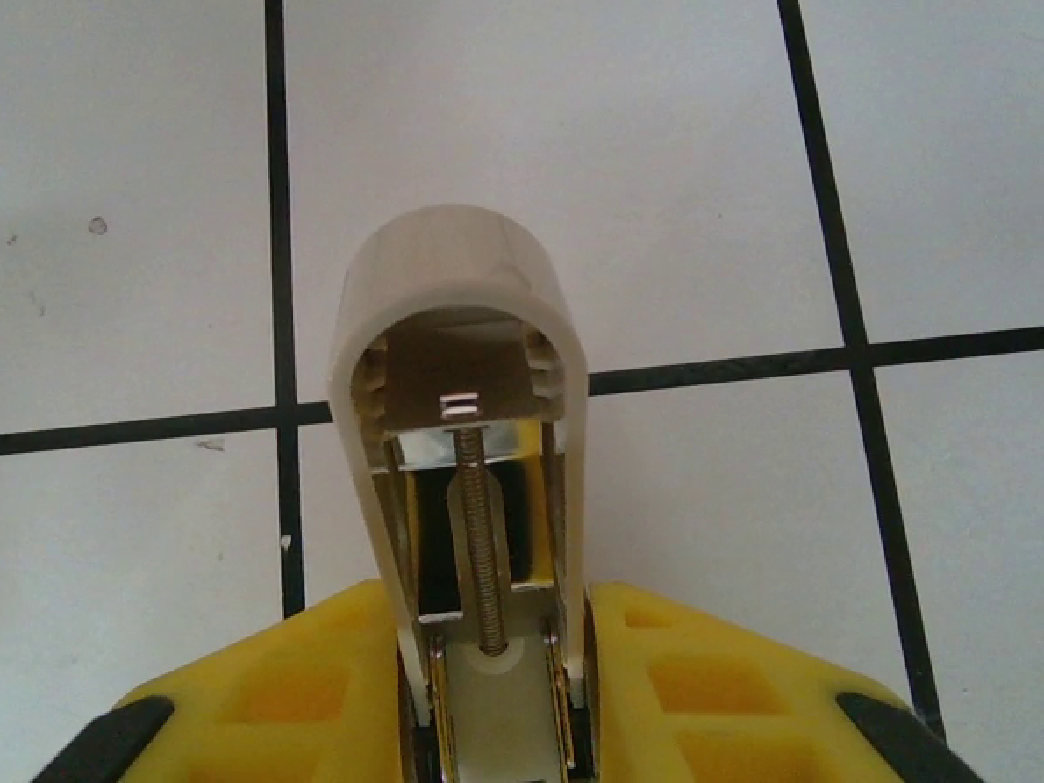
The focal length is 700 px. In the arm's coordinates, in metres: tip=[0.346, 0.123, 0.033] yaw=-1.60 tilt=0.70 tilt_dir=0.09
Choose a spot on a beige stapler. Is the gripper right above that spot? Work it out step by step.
Beige stapler: pixel (458, 265)
Where the gripper would land: (497, 625)
Error right in the picture ≈ 0.002 m
Error up in the picture ≈ 0.033 m
Picture right, in the arm's axes = (cos(yaw), sin(yaw)) = (cos(-1.60), sin(-1.60)) = (-0.029, -1.000)
Picture up, in the arm's axes = (-sin(yaw), cos(yaw)) = (1.000, -0.029)
Move = error right × picture right + error up × picture up = 0.002 × (-0.029, -1.000) + 0.033 × (1.000, -0.029) = (0.033, -0.003) m
New position = tip + move = (0.346, 0.123) + (0.033, -0.003) = (0.379, 0.120) m
Distance to move = √(0.033² + (-0.003)²) = 0.033 m
Lined up (within 0.02 m)? 0.033 ≥ 0.02, so no
